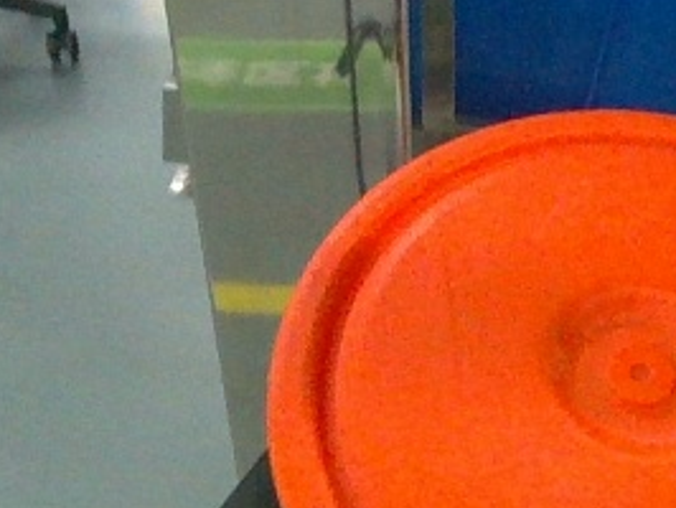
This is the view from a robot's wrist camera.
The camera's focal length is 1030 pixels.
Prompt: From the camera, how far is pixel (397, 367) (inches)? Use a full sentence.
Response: The camera sees pixel (397, 367) at a depth of 2.7 in.

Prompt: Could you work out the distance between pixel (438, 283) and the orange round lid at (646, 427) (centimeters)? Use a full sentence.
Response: The distance of pixel (438, 283) from the orange round lid at (646, 427) is about 1.7 cm.

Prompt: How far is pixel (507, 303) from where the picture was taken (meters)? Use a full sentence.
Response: From where the picture was taken, pixel (507, 303) is about 0.068 m away.

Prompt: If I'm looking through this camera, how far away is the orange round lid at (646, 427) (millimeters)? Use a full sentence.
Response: The z-distance from the camera to the orange round lid at (646, 427) is 64 mm.

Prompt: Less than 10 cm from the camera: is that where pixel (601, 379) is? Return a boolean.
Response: True

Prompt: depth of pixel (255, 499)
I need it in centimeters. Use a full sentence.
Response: Measured from the camera, pixel (255, 499) is 7.3 cm away.

